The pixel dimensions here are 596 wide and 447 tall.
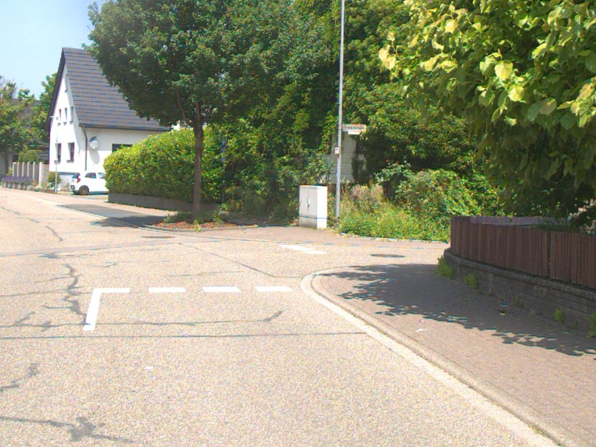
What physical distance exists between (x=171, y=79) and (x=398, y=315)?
1537 cm

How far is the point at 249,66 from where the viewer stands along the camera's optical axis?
922 inches

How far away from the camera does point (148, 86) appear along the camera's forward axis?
25271 mm

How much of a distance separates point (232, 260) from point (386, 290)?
4.78 m

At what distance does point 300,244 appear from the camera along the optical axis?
2118 cm

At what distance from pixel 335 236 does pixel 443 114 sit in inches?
550

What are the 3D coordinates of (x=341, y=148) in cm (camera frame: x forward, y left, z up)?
(2545, -121, 199)

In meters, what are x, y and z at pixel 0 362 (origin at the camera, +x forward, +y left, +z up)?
(7.52, 2.47, -1.09)

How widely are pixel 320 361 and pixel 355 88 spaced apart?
823 inches

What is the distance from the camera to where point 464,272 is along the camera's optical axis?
13.3m

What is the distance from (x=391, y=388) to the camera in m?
6.81

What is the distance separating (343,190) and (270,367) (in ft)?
75.0

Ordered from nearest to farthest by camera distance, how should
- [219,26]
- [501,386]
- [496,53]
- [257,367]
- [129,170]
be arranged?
[501,386], [257,367], [496,53], [219,26], [129,170]

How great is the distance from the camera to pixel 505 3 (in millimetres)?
8704

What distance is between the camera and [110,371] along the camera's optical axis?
23.9ft

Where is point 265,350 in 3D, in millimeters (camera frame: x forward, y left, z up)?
(8269, 291, -1090)

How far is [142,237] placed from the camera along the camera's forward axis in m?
22.1

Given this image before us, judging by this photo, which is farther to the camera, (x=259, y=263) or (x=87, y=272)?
(x=259, y=263)

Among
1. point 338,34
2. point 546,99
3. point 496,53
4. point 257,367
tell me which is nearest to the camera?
point 257,367

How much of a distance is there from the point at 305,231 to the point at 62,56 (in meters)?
44.5

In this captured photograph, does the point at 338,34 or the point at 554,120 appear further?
the point at 338,34

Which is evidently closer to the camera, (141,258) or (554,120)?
(554,120)

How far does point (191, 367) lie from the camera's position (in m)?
7.38
